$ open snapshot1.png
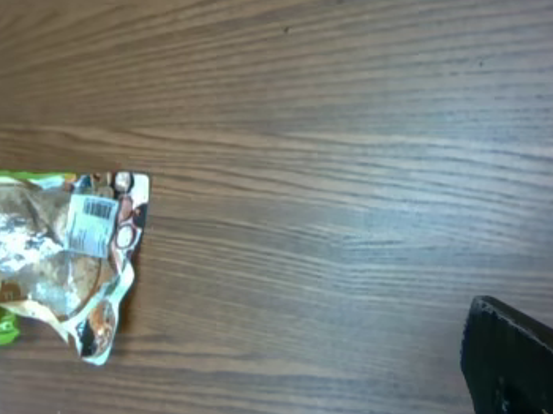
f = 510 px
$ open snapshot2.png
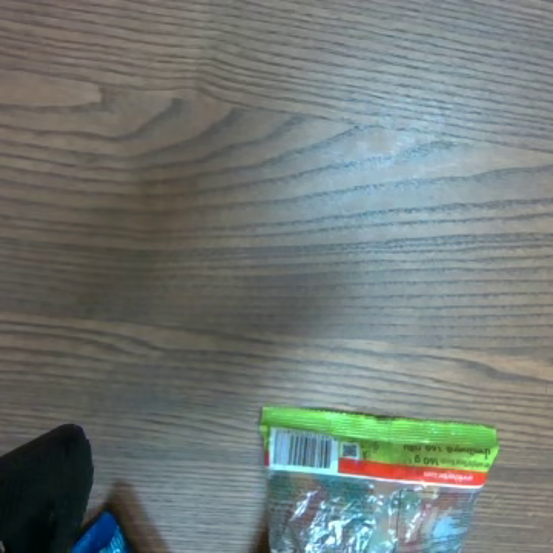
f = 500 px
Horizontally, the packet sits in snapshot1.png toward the left.
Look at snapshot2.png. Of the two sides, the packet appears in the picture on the right.
